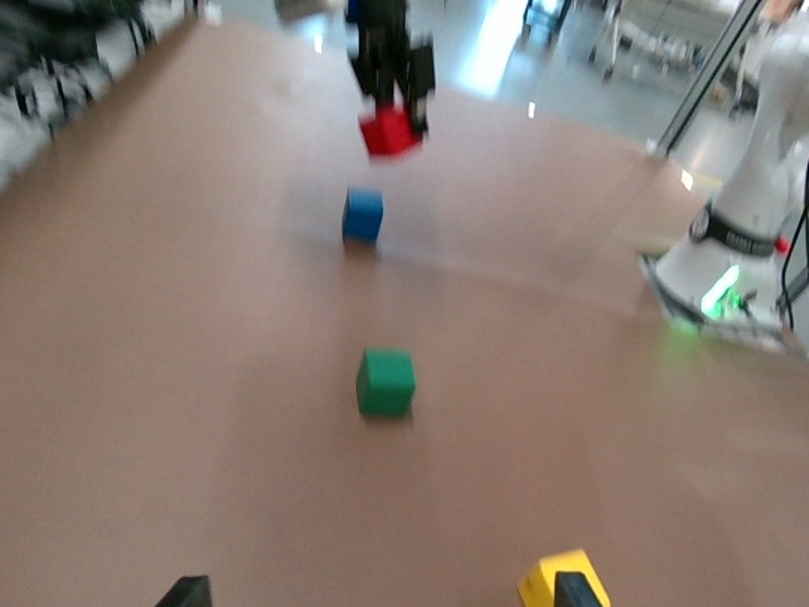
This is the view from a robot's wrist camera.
To pick up the red block at (389, 135), how wide is it across? Report lengths in centimetres. Answer: roughly 5 cm
will need to grip the blue cube, how wide is it
Report lengths in centimetres. Answer: roughly 5 cm
Please tell me the depth of the red block at (389, 135) as seen from the camera. Report lengths in centimetres. Answer: roughly 65 cm
How far is the blue cube from where the picture was taken? Report lengths in centimetres. Answer: roughly 79 cm
